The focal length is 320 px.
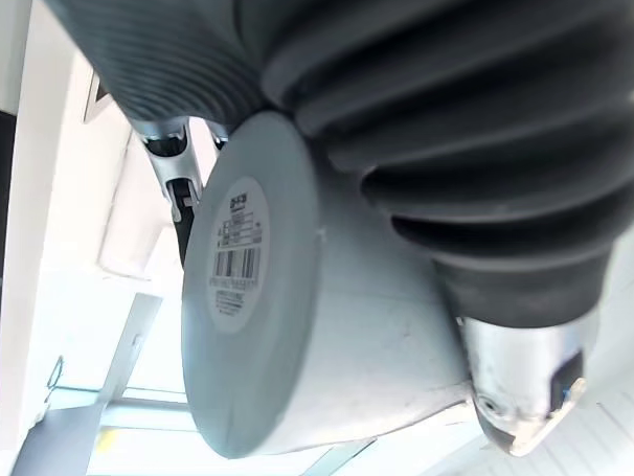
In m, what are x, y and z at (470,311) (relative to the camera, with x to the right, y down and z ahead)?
(0.034, 0.016, 0.069)

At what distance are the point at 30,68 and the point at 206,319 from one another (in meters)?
0.352

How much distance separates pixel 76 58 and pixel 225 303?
339 millimetres

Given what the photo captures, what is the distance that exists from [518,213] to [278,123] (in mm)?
51

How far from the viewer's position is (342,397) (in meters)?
0.067

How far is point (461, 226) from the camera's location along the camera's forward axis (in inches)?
2.38

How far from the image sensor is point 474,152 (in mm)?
49

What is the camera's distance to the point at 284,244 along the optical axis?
7.0 centimetres

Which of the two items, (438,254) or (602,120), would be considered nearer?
(602,120)

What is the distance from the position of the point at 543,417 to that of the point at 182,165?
143 millimetres

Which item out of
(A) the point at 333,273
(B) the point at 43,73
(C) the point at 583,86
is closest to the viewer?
(C) the point at 583,86

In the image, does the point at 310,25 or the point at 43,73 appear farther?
the point at 43,73

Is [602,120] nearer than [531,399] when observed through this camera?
Yes

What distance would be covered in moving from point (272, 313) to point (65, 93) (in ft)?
1.192

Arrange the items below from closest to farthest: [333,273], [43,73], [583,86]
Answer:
1. [583,86]
2. [333,273]
3. [43,73]

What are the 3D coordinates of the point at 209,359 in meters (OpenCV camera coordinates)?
(-0.031, 0.036, 0.091)

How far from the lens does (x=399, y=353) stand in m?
0.071

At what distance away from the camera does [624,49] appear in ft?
0.102

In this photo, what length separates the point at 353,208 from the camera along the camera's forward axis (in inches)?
2.59

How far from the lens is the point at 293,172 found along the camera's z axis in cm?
6.8

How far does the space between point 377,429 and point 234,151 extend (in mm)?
82

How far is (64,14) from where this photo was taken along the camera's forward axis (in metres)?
0.063

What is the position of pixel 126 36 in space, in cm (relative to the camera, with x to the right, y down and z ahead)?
(-3.8, -4.0, 6.4)
